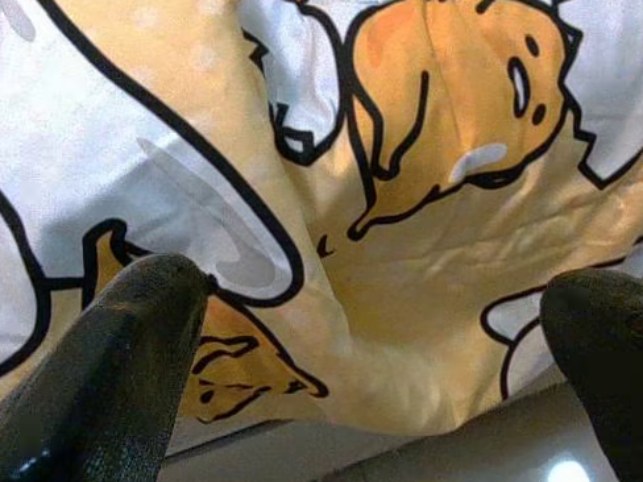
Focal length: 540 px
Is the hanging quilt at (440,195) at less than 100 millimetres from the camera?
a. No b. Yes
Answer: a
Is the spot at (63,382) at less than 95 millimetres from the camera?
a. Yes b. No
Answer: a
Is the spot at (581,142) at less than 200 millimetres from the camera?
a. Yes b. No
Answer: b
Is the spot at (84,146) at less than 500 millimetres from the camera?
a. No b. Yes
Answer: b
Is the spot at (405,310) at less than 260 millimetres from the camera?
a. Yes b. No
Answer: b
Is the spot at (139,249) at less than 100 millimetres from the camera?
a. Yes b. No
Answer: b
